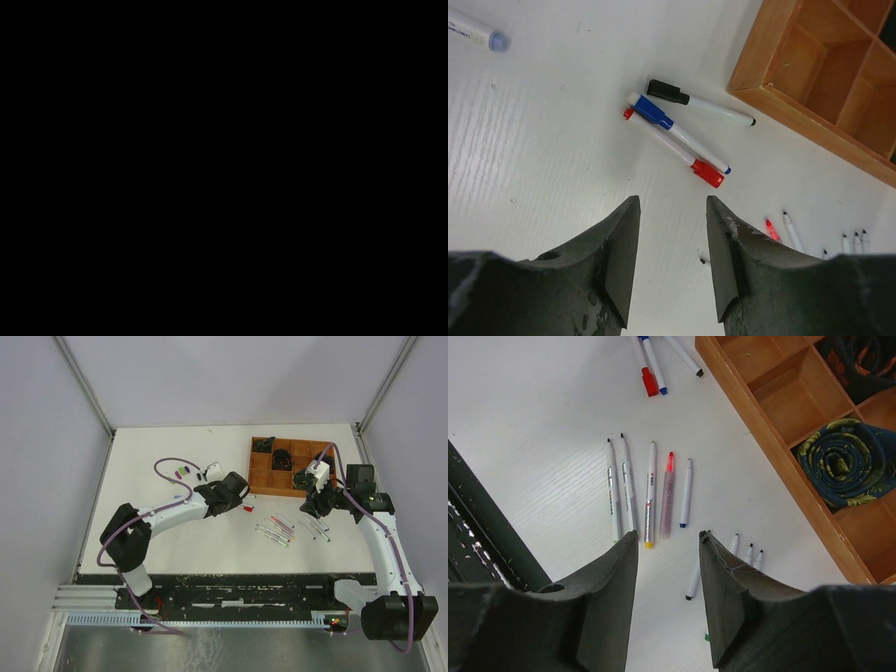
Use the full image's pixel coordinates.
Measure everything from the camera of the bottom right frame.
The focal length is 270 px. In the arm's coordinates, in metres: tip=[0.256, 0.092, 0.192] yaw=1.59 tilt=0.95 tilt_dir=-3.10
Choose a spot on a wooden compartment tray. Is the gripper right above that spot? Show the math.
Wooden compartment tray: at (756, 427)
Going straight down, the gripper lands at: (674, 528)
Gap right in the picture ≈ 0.095 m
Gap up in the picture ≈ 0.116 m
Picture right, in the arm's axes = (cos(yaw), sin(yaw)) = (cos(1.59), sin(1.59)) = (-0.019, 1.000)
Picture up, in the arm's axes = (-sin(yaw), cos(yaw)) = (-1.000, -0.019)
Move = gap right × picture right + gap up × picture up = 0.095 × (-0.019, 1.000) + 0.116 × (-1.000, -0.019) = (-0.118, 0.093) m
Target = tip + move = (0.256, 0.092) + (-0.118, 0.093) = (0.138, 0.185) m
Distance to move = √((-0.118)² + 0.093²) = 0.150 m
Lined up (within 0.02 m)? 0.150 ≥ 0.02, so no
